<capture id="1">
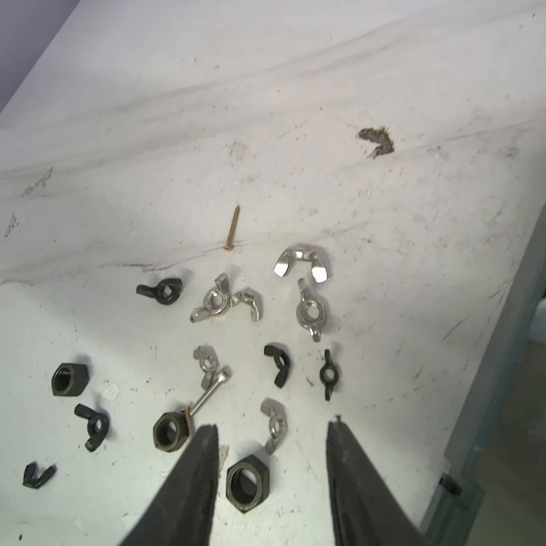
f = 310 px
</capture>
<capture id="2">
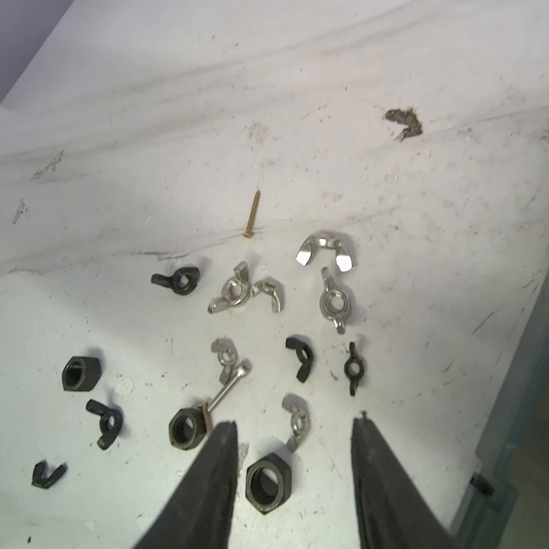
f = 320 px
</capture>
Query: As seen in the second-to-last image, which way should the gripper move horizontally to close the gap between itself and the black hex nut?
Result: left
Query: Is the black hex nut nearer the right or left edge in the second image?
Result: left
